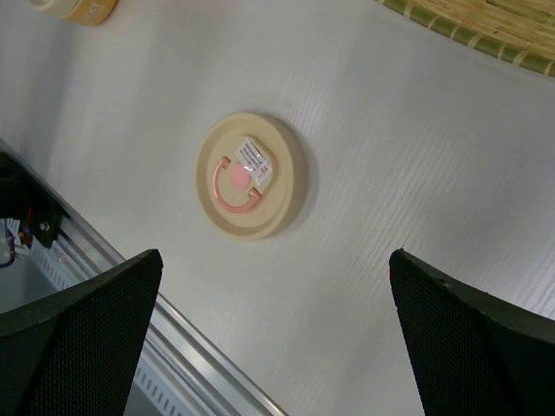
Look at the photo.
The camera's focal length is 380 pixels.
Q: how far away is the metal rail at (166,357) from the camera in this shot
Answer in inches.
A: 17.3 in
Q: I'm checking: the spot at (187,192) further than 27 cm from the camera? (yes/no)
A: yes
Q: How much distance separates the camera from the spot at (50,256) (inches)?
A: 22.3 in
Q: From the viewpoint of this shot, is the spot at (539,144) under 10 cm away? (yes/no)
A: no
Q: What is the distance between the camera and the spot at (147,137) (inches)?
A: 17.0 in
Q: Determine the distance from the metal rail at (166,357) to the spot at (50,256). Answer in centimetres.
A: 26.4 cm
